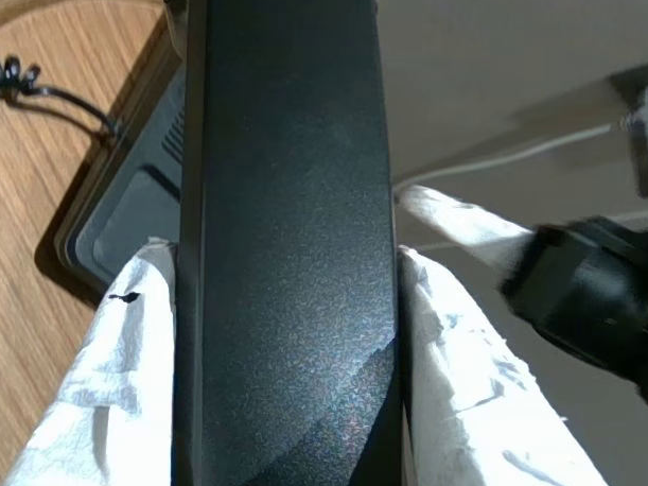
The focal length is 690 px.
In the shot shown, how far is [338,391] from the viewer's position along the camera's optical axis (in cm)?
9.4

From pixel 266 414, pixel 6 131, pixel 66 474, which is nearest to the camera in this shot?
pixel 66 474

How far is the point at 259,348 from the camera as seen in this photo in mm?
94

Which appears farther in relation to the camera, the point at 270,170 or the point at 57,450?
the point at 270,170

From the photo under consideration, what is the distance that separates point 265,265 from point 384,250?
1.8 centimetres

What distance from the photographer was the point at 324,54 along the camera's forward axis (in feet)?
0.383

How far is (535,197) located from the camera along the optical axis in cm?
102.9

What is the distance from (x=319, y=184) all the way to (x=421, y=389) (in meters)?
0.035

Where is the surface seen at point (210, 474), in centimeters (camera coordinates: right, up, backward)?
(-1.5, -3.0, -8.6)

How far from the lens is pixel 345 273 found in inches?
3.98

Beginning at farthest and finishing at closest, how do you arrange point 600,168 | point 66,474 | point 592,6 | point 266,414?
point 600,168, point 592,6, point 266,414, point 66,474

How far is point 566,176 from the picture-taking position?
0.973 metres

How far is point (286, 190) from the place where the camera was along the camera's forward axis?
0.341 feet

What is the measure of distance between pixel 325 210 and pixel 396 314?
1.8cm

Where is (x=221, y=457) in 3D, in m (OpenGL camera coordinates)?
(-0.013, -0.028, -0.087)

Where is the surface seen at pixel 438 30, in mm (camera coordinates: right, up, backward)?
(97, 185, -646)

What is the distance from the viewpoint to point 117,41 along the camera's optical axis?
1.270 ft

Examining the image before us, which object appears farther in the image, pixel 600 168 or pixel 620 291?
pixel 600 168

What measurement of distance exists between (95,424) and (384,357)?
0.042 metres

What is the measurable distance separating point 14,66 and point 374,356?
28.3 centimetres

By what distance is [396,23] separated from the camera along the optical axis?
625mm

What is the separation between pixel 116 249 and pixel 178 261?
25.3 cm
